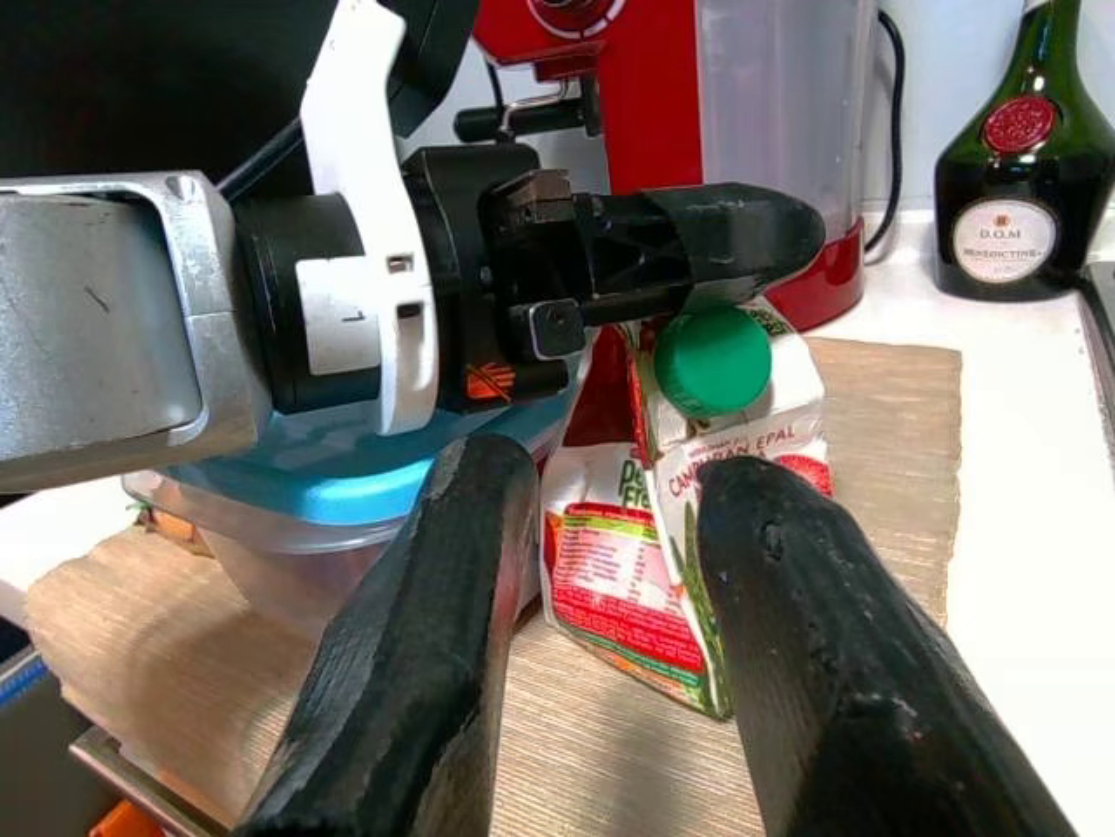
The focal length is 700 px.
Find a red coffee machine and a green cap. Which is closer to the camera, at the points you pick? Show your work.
Red coffee machine: pixel (741, 91), depth ≈ 41.0 cm
Green cap: pixel (709, 353), depth ≈ 17.4 cm
Comparison: 17.4 < 41.0
Closer: green cap
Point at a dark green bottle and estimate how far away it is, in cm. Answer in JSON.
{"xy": [1028, 175], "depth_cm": 43.5}
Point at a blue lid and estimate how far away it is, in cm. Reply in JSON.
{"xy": [319, 469], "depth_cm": 16.9}
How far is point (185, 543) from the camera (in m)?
0.301
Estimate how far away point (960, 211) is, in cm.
46.9
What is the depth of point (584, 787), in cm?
17.6
